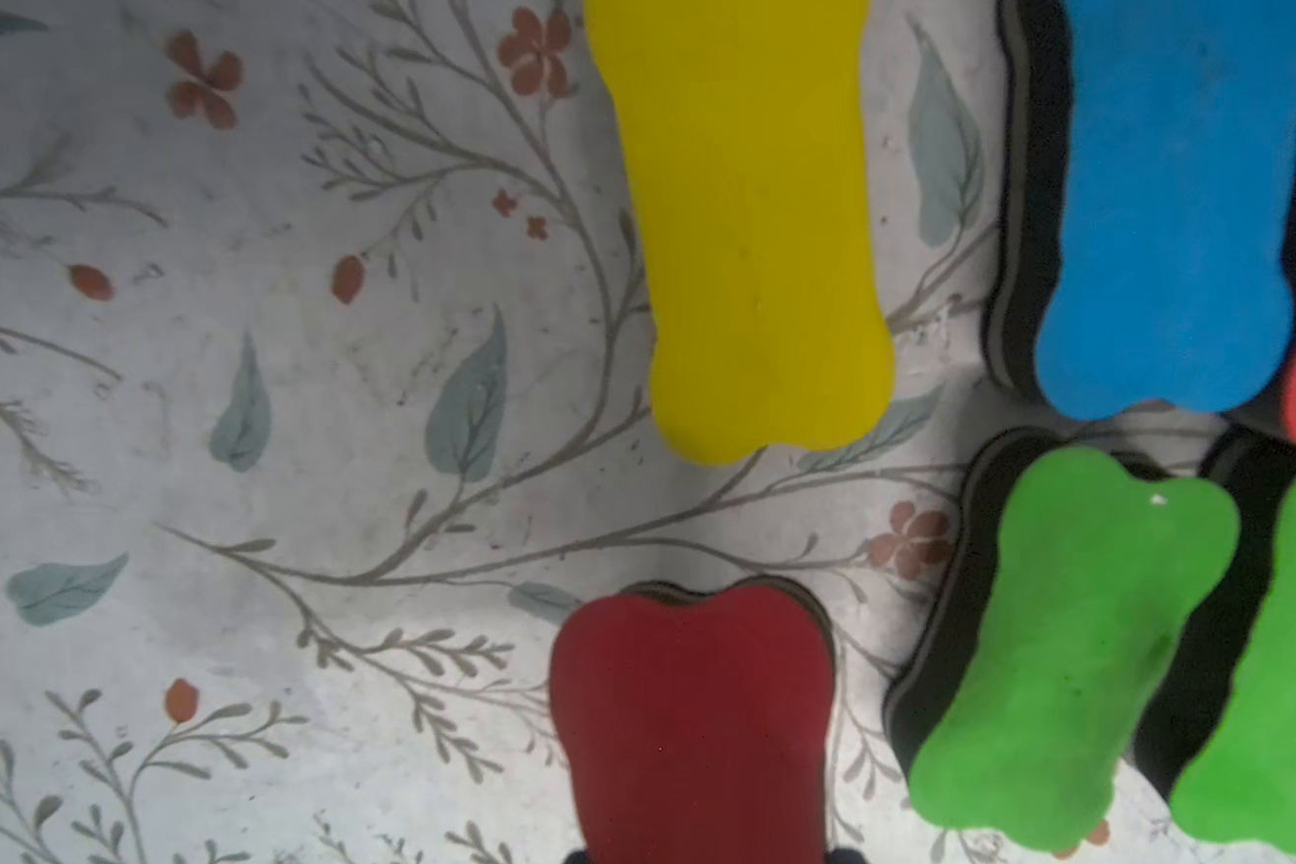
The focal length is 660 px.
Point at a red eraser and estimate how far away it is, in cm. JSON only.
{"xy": [693, 740], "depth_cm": 7.7}
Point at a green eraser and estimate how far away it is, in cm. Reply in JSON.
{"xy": [1070, 647], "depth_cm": 11.4}
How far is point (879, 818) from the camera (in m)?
0.148
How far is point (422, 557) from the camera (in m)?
0.135
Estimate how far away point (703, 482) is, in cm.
12.7
